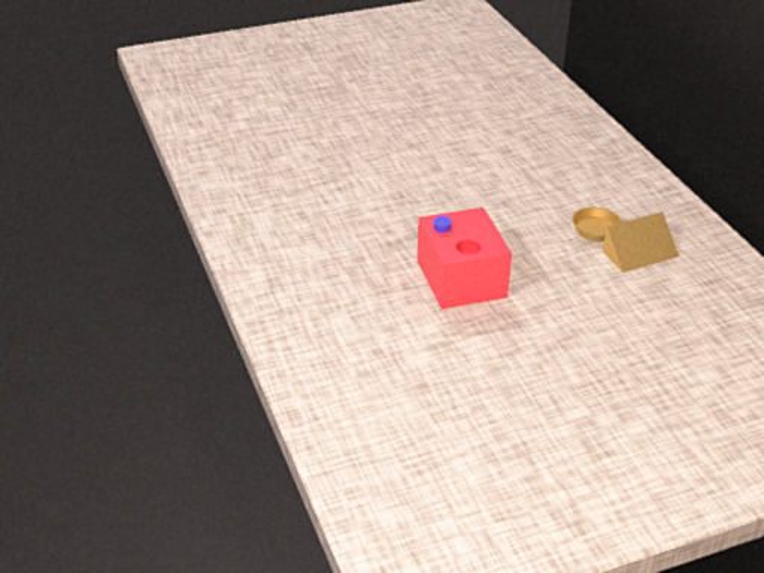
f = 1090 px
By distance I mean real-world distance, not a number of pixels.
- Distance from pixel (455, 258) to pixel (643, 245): 23.1 cm
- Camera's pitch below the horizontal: 39 degrees
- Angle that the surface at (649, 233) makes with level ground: 40 degrees
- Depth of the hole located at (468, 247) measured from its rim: 1.1 cm
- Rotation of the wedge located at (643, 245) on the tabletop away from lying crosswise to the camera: 24 degrees
